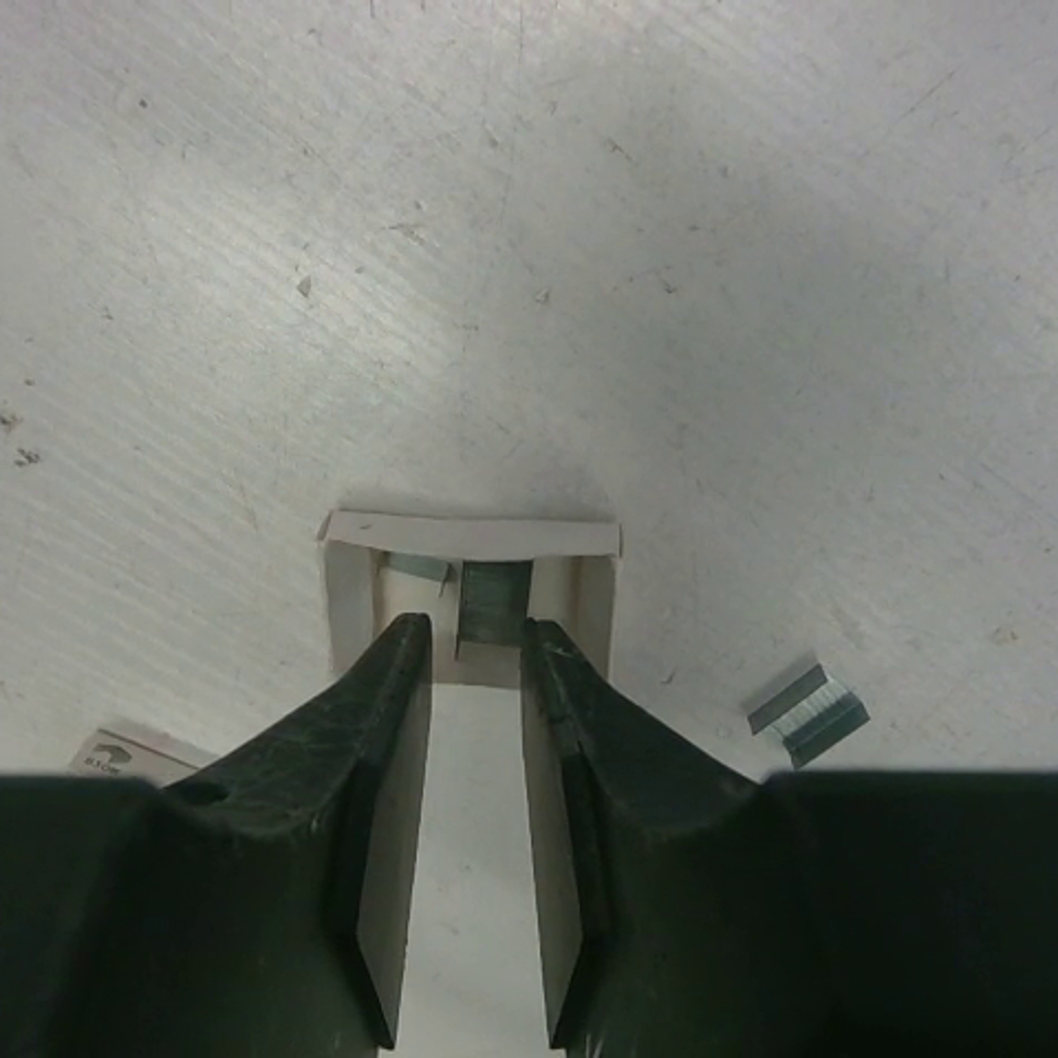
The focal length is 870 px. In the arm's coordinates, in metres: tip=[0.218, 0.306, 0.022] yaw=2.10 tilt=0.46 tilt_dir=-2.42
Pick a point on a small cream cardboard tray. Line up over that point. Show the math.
Small cream cardboard tray: pixel (571, 552)
Spot straight below the gripper: (484, 590)
Error right in the picture: about 0.016 m
Error up in the picture: about 0.010 m
Picture right, in the arm's axes = (cos(yaw), sin(yaw)) = (cos(2.10), sin(2.10)) = (-0.505, 0.863)
Picture up, in the arm's axes = (-sin(yaw), cos(yaw)) = (-0.863, -0.505)
Move = error right * picture right + error up * picture up = 0.016 * (-0.505, 0.863) + 0.010 * (-0.863, -0.505) = (-0.017, 0.009) m
Target = tip + move = (0.218, 0.306) + (-0.017, 0.009) = (0.201, 0.315) m
Length of the move = sqrt((-0.017)^2 + 0.009^2) = 0.019 m
Lined up already (within 0.02 m)? 0.019 < 0.02, so yes
